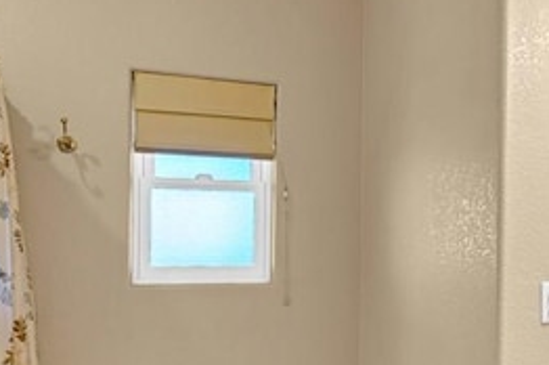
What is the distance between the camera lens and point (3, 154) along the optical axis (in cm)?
241

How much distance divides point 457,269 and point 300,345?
3.86ft

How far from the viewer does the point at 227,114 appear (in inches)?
113

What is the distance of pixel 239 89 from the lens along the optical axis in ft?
9.48

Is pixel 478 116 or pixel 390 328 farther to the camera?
pixel 390 328

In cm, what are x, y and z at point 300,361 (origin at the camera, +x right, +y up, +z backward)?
(13, -85, -277)

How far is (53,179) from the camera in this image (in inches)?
108

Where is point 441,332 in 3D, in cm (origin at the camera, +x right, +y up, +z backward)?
(56, -51, -190)

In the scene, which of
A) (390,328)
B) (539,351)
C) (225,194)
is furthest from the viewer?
(225,194)

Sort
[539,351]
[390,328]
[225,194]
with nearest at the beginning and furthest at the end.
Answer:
[539,351] < [390,328] < [225,194]

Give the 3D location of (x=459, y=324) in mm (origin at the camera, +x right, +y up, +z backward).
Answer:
(585, -444, -1766)

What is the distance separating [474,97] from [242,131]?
1.29 metres

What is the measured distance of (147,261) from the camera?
9.22ft

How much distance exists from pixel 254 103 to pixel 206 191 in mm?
461

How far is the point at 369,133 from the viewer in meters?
2.81

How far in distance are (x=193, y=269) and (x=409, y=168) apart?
1.13 metres

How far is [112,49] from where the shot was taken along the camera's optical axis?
2.84 metres

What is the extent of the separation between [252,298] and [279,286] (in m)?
0.14

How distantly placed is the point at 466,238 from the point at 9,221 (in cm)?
163

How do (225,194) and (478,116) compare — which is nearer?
(478,116)

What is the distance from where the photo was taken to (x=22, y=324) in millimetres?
2377

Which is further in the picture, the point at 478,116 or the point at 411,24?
the point at 411,24

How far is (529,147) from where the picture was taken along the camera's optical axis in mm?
1603
